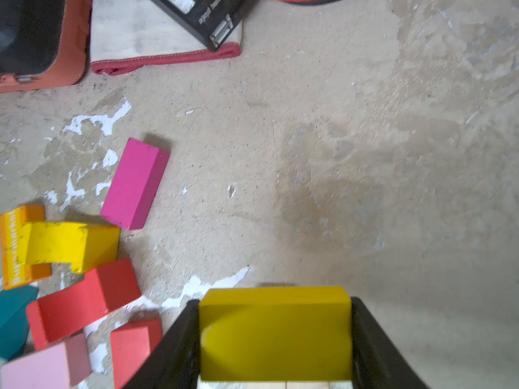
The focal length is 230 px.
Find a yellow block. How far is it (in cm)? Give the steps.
Location: (274, 334)
Edge pixels: (200, 335), (350, 333)
Apparent span = √((350 - 200)² + (335 - 333)²) = 150 px
Physical span ≈ 5.5 cm
Depth = focal length · physical span / apparent span = 230 · 5.5 / 150 = 8.4 cm
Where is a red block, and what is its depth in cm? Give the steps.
Location: (69, 309)
Edge pixels: (72, 286), (92, 322)
Apparent span = √((92 - 72)² + (322 - 286)²) = 41 px
Physical span ≈ 2.9 cm
Depth = focal length · physical span / apparent span = 230 · 2.9 / 41 = 16.3 cm
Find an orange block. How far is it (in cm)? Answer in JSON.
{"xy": [21, 274], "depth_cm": 18.2}
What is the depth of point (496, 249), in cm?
13.7
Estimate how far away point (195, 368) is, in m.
0.083
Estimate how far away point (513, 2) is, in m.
0.153
